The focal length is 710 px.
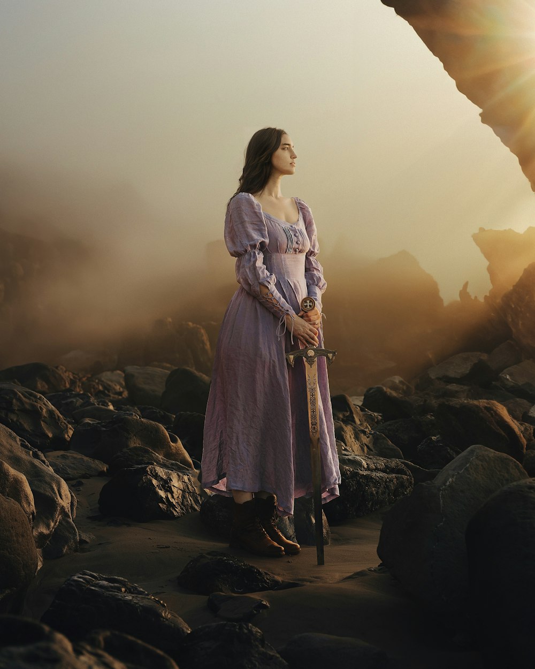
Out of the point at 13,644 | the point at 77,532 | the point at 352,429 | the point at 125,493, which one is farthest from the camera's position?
the point at 352,429

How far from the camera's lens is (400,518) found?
3.03 meters

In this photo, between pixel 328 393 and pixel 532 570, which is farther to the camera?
pixel 328 393

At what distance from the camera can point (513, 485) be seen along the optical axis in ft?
8.55

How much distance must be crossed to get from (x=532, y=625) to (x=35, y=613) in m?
1.97

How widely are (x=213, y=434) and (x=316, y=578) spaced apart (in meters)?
1.07

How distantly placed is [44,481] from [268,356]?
142 cm

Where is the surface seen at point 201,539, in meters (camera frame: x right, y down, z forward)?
(-0.40, 1.27, 4.36)

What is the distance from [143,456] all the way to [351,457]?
5.63 ft

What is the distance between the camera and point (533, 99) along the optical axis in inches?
529

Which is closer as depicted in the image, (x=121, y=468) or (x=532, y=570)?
(x=532, y=570)

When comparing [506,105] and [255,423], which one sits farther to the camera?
[506,105]

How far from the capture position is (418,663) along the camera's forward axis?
2408 millimetres

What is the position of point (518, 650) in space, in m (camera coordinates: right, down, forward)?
(0.78, 0.98, 2.20)

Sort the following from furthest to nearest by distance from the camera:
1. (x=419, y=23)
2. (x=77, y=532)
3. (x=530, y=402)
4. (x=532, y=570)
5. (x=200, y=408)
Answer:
1. (x=530, y=402)
2. (x=200, y=408)
3. (x=419, y=23)
4. (x=77, y=532)
5. (x=532, y=570)

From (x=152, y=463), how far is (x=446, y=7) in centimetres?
1001

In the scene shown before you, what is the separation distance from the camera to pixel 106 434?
7043 mm

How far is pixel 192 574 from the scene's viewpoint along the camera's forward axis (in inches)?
128

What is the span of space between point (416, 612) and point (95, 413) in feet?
29.5

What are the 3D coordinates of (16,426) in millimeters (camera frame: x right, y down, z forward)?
(-2793, 1026, 7863)

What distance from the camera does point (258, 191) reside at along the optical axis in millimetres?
4234

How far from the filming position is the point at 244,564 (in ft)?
10.7

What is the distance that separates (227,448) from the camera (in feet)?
12.8
